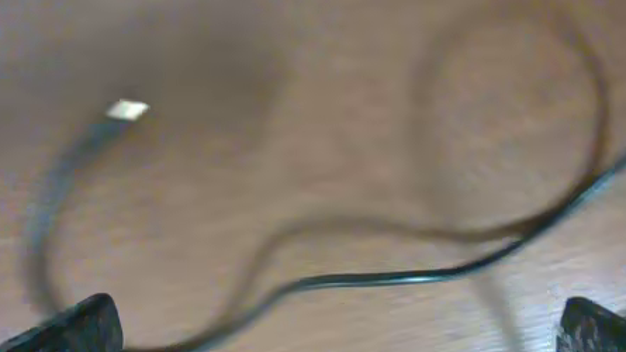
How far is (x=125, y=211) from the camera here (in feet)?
0.837

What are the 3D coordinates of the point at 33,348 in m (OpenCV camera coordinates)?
(-0.043, 0.026, 0.074)

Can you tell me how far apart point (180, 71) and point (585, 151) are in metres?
0.219

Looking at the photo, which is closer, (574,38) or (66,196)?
(574,38)

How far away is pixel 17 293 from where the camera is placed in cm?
26.1

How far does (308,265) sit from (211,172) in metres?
0.072

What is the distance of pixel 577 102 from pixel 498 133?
4.3cm

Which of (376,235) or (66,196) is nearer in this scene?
(376,235)

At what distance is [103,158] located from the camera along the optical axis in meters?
0.258

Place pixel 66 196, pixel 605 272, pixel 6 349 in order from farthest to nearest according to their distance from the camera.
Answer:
pixel 66 196
pixel 605 272
pixel 6 349

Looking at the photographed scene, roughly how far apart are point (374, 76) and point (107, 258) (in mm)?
174

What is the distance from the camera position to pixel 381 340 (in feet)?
0.764

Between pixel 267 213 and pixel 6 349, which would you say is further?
pixel 267 213

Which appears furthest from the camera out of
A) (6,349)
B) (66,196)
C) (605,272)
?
(66,196)

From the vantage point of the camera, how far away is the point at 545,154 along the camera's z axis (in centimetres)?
22.6

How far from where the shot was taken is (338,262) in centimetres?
23.8

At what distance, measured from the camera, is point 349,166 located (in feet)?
0.785

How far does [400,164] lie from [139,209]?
0.466 feet

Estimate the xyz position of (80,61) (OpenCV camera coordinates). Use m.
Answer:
(-0.132, -0.065, 0.263)

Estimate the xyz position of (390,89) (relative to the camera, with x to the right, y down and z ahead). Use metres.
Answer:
(0.041, -0.046, 0.238)

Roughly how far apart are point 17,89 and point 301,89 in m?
0.165

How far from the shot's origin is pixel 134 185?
255mm

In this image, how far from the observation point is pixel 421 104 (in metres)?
0.236
